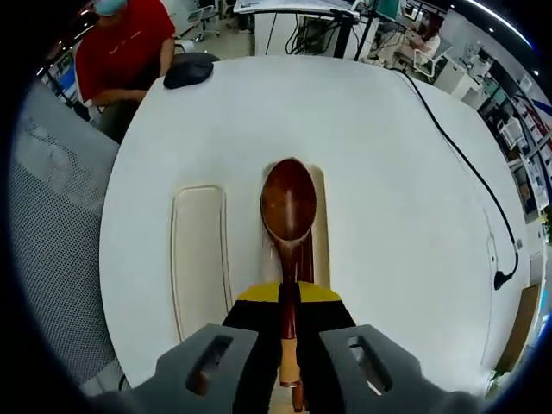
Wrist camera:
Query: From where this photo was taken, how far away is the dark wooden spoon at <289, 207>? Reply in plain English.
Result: Roughly 13.6 cm from the viewpoint.
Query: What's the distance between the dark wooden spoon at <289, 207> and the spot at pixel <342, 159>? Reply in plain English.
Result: ~9.3 cm
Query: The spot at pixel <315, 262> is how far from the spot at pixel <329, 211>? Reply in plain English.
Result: That's roughly 4.9 cm.
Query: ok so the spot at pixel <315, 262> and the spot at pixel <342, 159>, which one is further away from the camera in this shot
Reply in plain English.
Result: The spot at pixel <342, 159>, by depth.
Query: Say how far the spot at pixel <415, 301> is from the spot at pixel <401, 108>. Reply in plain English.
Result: About 30.4 cm, straight-line.
